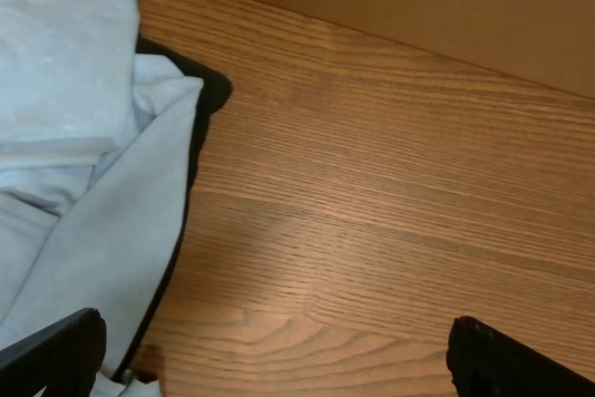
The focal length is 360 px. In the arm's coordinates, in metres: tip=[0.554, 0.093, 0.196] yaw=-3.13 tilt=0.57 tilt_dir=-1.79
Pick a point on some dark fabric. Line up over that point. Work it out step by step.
Dark fabric: pixel (216, 90)
Where the gripper would land: (240, 266)
Error right in the picture ≈ -0.022 m
Error up in the picture ≈ 0.139 m
Picture right, in the arm's axes = (cos(yaw), sin(yaw)) = (cos(-3.13), sin(-3.13)) = (-1.000, -0.012)
Picture up, in the arm's axes = (-sin(yaw), cos(yaw)) = (0.012, -1.000)
Move = error right · picture right + error up · picture up = -0.022 · (-1.000, -0.012) + 0.139 · (0.012, -1.000) = (0.024, -0.139) m
Target = tip + move = (0.554, 0.093) + (0.024, -0.139) = (0.578, -0.046) m
Distance to move = √(0.024² + (-0.139)²) = 0.141 m
Lined up already (within 0.02 m)? 0.141 ≥ 0.02, so no
